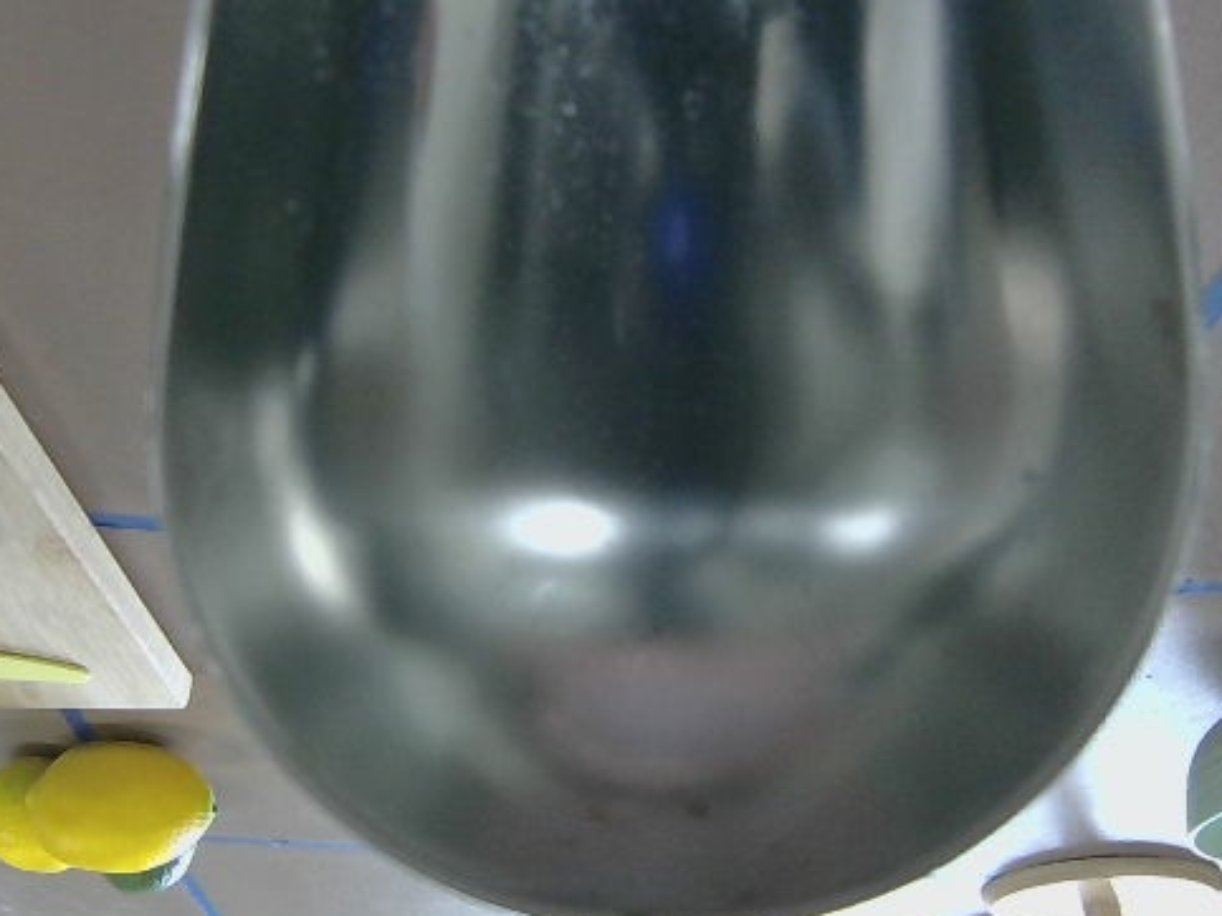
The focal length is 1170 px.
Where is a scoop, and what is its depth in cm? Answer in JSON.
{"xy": [679, 408], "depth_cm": 7.7}
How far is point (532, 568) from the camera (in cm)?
8.0
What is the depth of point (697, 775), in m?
0.077
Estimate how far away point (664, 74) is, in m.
0.078
